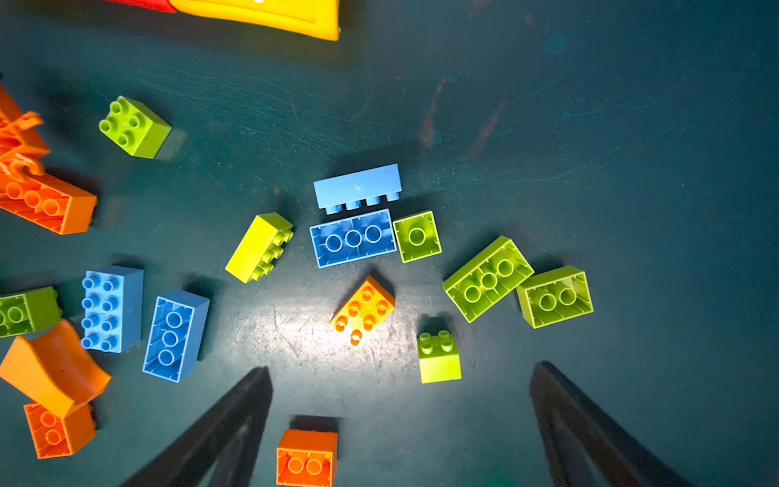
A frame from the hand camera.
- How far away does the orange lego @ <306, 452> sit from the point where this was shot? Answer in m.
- 0.23 m
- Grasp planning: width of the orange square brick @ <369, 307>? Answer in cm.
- 3 cm
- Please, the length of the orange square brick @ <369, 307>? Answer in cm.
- 5 cm
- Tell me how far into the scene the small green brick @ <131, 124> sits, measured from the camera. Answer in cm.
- 21 cm
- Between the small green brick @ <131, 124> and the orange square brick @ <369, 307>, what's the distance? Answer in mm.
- 227 mm
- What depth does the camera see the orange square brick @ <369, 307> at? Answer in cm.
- 22 cm
